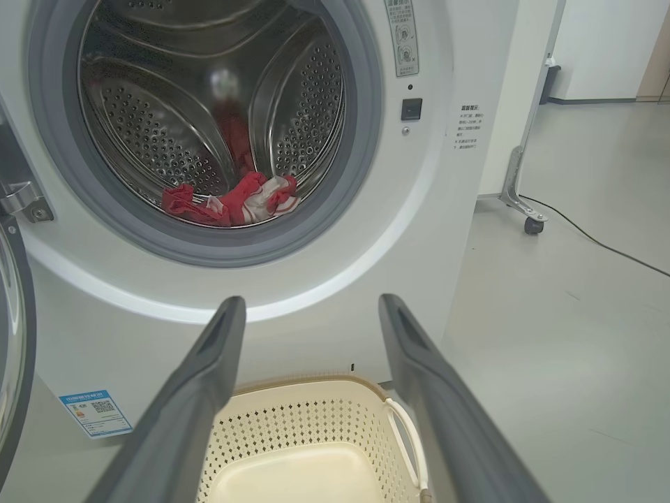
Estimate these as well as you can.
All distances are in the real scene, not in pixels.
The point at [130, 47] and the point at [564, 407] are 90 centimetres apart.
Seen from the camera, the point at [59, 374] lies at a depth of 39 centimetres.
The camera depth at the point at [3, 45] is 23 centimetres.
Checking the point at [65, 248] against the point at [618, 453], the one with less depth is the point at [65, 248].
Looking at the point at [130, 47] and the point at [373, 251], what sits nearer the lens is the point at [373, 251].
